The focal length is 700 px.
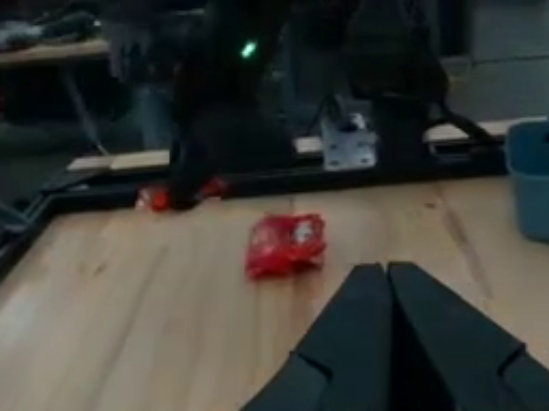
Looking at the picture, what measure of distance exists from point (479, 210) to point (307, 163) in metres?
0.202

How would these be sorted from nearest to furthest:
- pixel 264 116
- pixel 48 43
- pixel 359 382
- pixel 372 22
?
pixel 359 382, pixel 264 116, pixel 372 22, pixel 48 43

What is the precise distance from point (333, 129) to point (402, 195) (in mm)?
166

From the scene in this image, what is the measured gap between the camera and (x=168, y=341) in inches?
19.18

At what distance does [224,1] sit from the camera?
1.469 feet

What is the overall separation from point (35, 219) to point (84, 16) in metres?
2.034

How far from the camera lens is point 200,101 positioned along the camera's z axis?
480mm

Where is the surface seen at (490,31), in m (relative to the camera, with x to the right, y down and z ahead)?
(1.566, -1.268, 4.909)

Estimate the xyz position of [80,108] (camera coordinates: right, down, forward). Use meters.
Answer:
(-0.767, -0.389, 2.785)

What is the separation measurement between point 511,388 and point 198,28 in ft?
1.347

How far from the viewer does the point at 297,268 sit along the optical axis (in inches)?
22.14

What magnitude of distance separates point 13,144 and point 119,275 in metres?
3.290

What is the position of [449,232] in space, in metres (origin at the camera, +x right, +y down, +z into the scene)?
(0.150, 0.023, 0.587)

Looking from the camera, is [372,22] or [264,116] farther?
[372,22]

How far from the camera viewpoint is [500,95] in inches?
144.51

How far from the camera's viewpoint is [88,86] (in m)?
2.783

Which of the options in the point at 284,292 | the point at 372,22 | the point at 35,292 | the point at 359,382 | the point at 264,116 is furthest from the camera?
the point at 372,22

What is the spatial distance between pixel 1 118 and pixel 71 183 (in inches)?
105.81

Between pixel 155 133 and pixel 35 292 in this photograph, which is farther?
pixel 155 133

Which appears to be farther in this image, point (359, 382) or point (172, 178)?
point (172, 178)

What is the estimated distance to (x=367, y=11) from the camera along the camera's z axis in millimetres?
648

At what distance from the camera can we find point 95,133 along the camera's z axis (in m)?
2.875

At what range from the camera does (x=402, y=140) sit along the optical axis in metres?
0.692
